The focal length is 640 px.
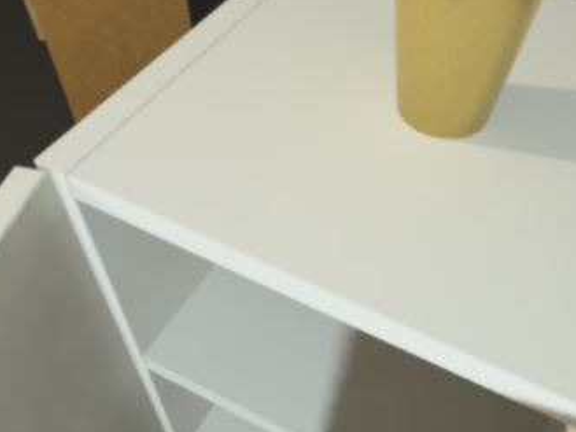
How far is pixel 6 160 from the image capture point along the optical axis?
73.23 inches

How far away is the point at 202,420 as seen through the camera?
53.8cm

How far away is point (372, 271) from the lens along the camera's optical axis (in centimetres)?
24.0

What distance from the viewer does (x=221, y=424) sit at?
538mm

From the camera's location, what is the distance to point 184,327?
412 mm

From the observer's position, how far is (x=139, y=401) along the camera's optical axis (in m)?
0.433

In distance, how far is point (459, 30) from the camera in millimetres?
231

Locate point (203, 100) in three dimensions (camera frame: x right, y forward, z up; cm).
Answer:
(-3.8, 30.4, 5.4)

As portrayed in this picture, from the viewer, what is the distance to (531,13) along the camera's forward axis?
0.759ft

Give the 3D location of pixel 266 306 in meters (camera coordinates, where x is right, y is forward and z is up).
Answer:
(-0.012, 0.419, -0.058)

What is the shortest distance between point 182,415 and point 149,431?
3.7 cm
